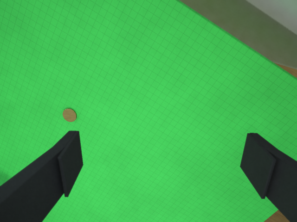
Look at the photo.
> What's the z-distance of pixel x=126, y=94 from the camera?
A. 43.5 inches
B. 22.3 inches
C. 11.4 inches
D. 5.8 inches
C
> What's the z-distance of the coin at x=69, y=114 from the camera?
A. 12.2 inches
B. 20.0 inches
A
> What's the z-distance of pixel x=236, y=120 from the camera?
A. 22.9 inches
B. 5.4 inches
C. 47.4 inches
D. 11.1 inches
D
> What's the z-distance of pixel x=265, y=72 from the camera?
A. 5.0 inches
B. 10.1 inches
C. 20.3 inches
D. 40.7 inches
B
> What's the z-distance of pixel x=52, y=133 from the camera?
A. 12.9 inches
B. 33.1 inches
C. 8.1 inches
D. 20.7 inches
A
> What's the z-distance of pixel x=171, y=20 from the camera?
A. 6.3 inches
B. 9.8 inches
B
